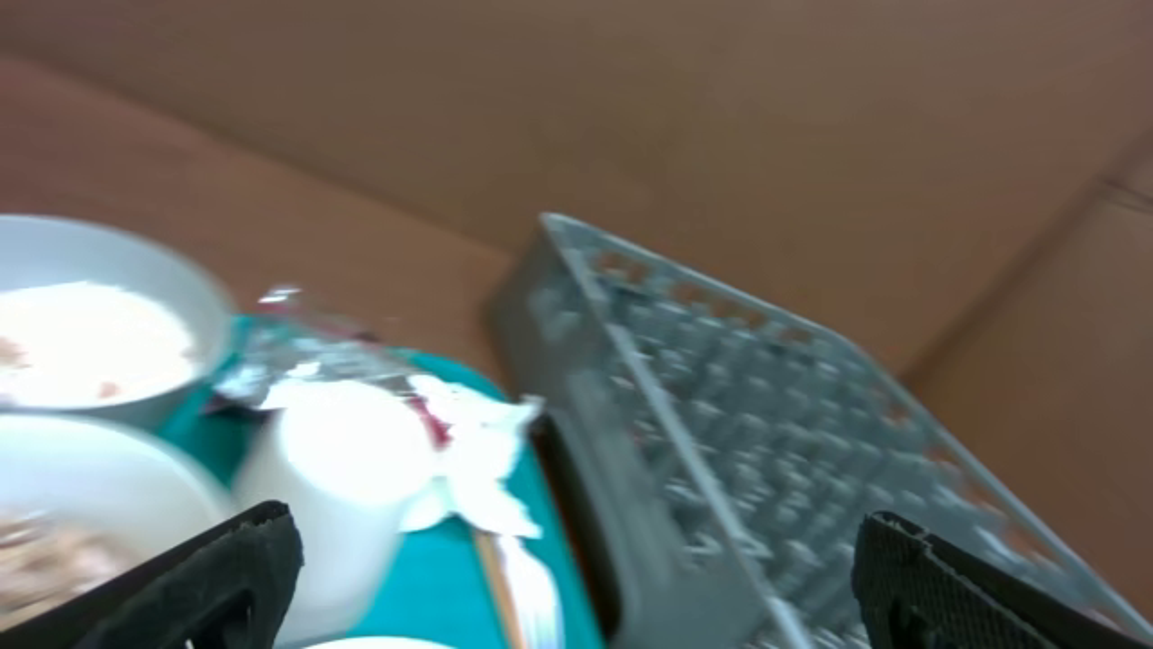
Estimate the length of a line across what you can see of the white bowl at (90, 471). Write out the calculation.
Physical size ≈ 3.8 cm
Opposite edges: (94, 529), (129, 427)
Size in the image = sqrt((129 - 94)^2 + (529 - 427)^2) = 108 px
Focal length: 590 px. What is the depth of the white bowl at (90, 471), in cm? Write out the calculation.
Distance = focal length * physical size / size in the image = 590 * 3.8 / 108 = 20.8 cm
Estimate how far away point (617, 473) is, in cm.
33.8
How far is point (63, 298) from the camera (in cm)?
26.8
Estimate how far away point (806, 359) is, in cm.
74.2
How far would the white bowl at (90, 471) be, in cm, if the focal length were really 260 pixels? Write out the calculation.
Distance = focal length * physical size / size in the image = 260 * 3.8 / 108 = 9.1 cm
